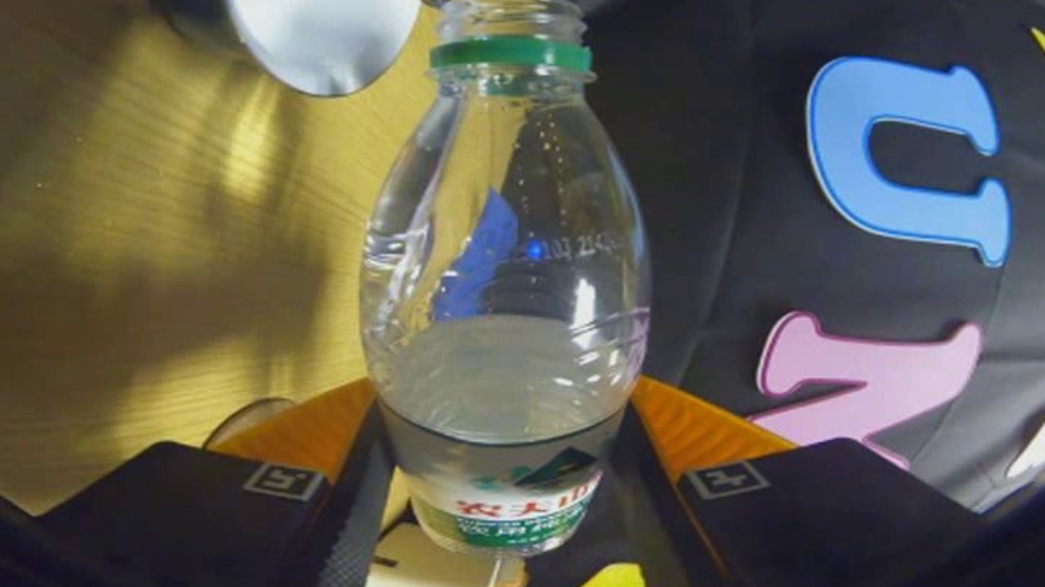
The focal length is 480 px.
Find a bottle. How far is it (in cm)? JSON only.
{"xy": [503, 297], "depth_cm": 9.1}
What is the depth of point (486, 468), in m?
0.10
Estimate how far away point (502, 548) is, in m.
0.11
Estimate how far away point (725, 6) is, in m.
0.52
